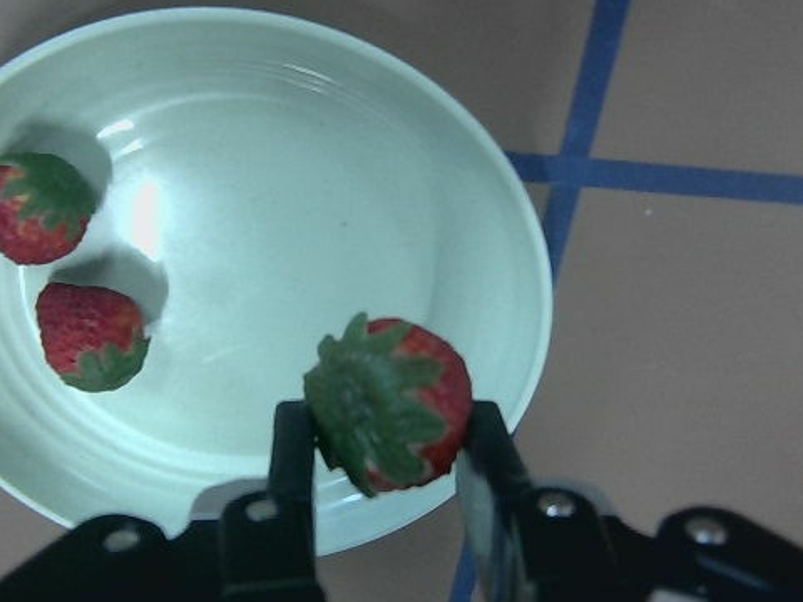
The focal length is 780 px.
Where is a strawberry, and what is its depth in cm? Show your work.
Position in the image: (388, 390)
Edges: (367, 318), (414, 485)
Size in pixels = √((414 − 367)² + (485 − 318)²) = 173 px
Real size ≈ 3.2 cm
Depth = focal length × real size / size in pixels = 780 × 3.2 / 173 = 14.4 cm
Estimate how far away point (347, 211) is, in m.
0.244
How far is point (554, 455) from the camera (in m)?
0.301
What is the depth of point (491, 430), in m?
0.139
